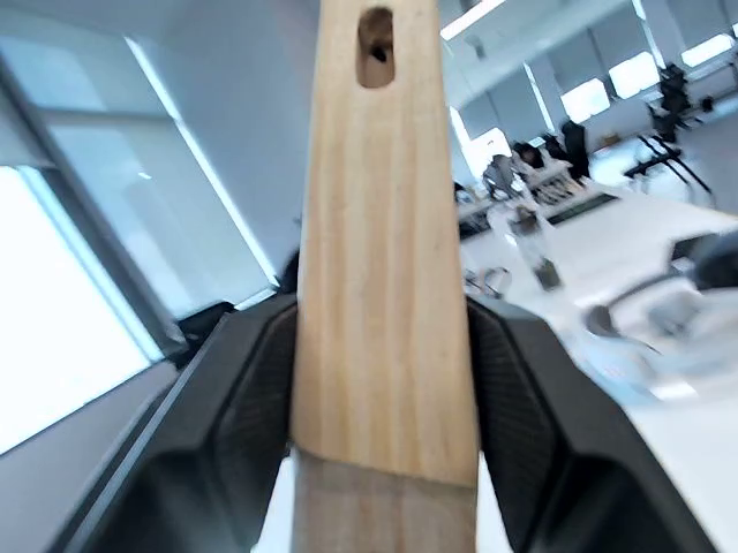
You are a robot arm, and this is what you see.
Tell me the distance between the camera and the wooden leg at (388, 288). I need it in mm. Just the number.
80
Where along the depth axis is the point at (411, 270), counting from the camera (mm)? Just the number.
81
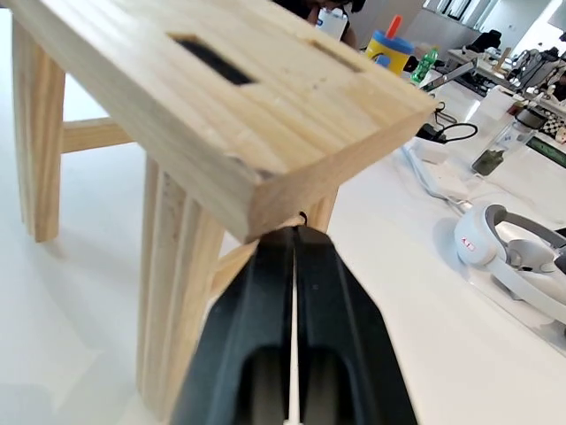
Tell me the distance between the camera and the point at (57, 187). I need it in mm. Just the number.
229
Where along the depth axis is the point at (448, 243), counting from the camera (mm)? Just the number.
469
